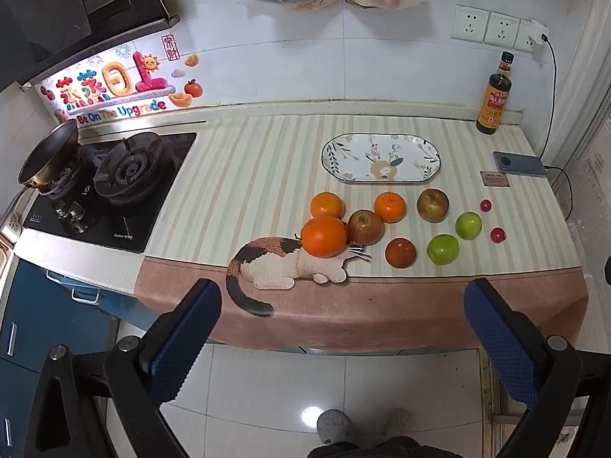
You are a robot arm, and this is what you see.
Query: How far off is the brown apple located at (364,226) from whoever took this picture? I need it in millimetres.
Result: around 529 millimetres
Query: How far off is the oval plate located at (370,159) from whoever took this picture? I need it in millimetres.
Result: around 694 millimetres
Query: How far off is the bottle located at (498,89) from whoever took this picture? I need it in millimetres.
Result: around 648 millimetres
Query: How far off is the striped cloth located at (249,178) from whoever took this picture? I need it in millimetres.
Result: around 675 millimetres
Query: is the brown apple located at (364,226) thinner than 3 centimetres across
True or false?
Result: false
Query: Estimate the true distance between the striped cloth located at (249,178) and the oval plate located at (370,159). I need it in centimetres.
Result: around 28.9 centimetres
